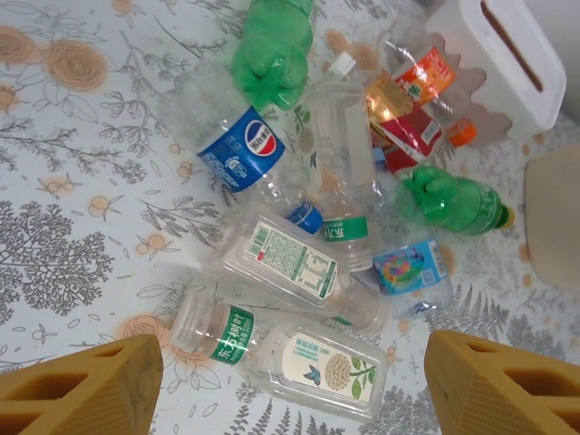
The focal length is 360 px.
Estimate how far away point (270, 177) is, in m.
0.266
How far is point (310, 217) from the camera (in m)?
0.301
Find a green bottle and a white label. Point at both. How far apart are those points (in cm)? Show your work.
Green bottle: at (270, 58), depth ≈ 26.8 cm
White label: at (276, 251), depth ≈ 25.1 cm
Offset across the image ≈ 14.4 cm
Depth offset = 26.8 − 25.1 = 1.7 cm
Straight-line distance = √(offset across the image² + depth offset²) = √(14.4² + 1.7²) = 14.5 cm
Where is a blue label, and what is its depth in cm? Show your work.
Position in the image: (248, 149)
Edges: (218, 175), (270, 129)
Apparent size = √((270 − 218)² + (175 − 129)²) = 69 px
Real size ≈ 5.2 cm
Distance = focal length × real size / apparent size = 360 × 5.2 / 69 = 27.1 cm
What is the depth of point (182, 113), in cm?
24.1
